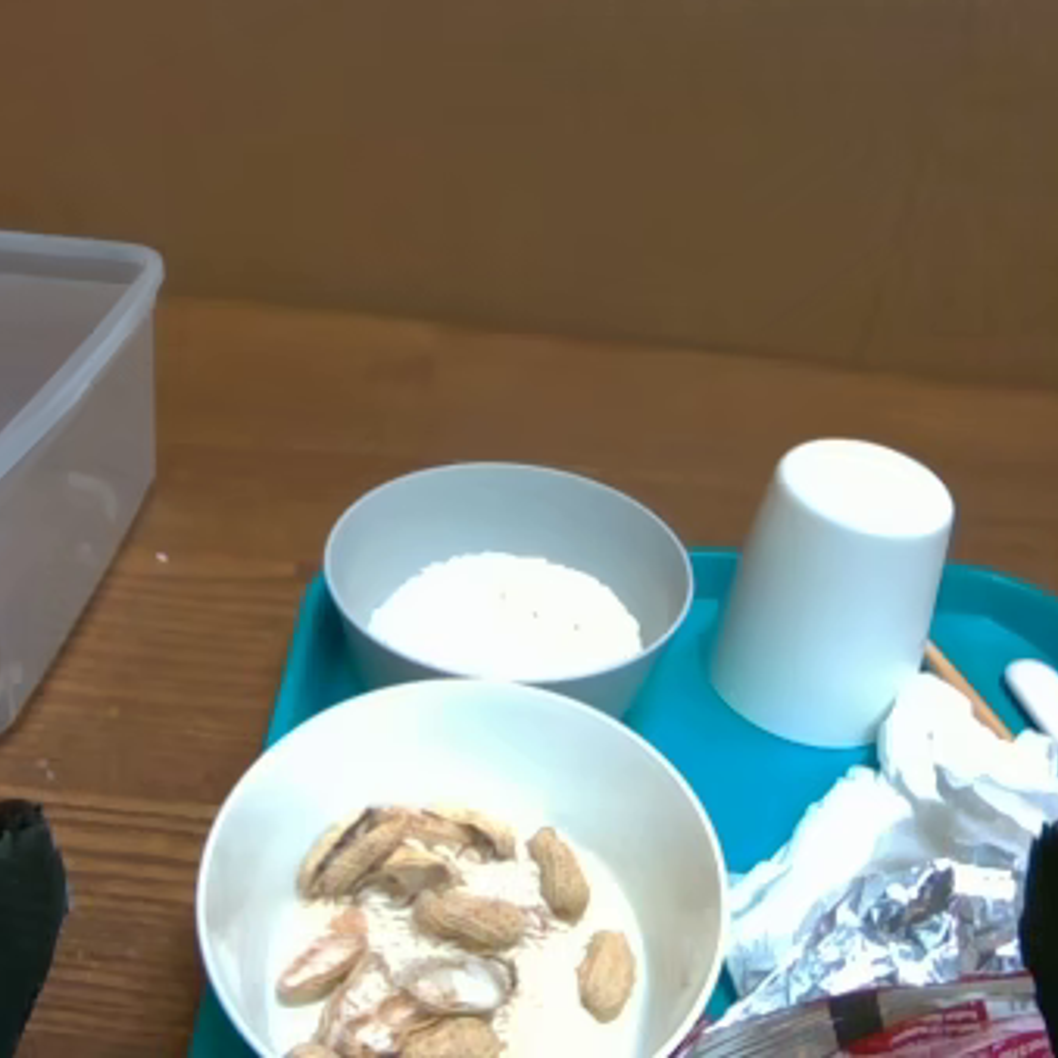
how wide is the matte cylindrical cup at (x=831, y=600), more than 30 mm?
yes
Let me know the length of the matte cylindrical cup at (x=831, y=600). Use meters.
about 0.101 m
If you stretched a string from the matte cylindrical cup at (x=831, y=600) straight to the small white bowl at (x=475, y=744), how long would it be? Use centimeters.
about 11.9 cm
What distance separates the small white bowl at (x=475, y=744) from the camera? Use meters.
about 0.283 m
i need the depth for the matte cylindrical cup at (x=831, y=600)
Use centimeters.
about 31.5 cm
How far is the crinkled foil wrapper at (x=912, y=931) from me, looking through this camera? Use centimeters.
about 24.9 cm
